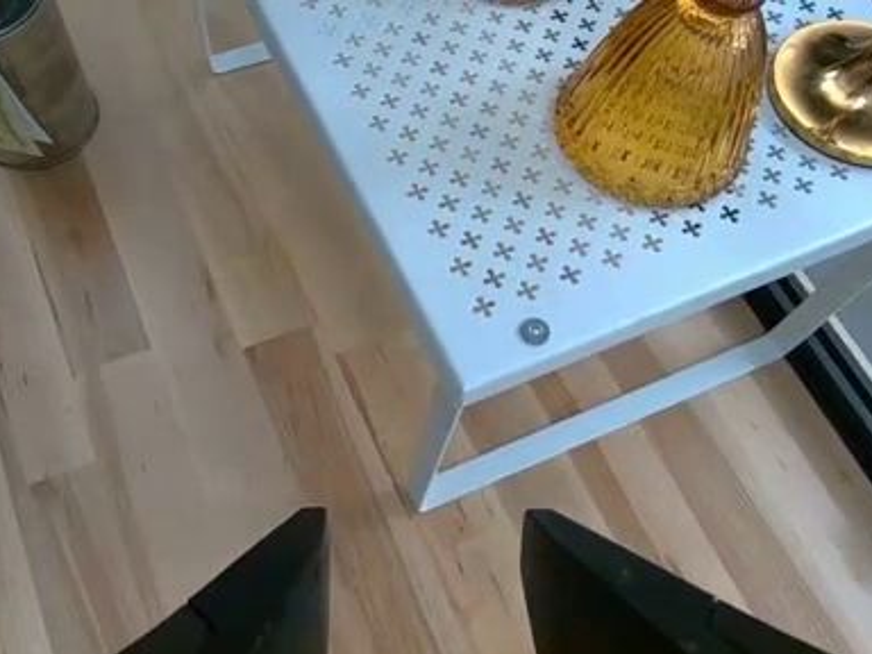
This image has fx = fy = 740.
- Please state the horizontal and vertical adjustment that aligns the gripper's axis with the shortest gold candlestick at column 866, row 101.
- Correction is 6 inches to the right and 3 inches up.
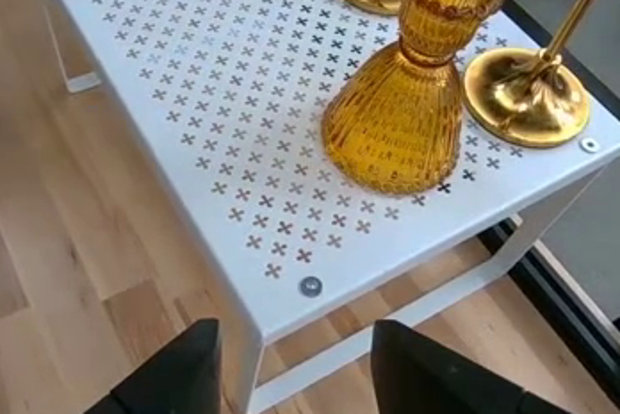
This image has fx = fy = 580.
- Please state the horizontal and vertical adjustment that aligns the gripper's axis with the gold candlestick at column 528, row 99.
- Correction is 5 inches to the right and 1 inch up.
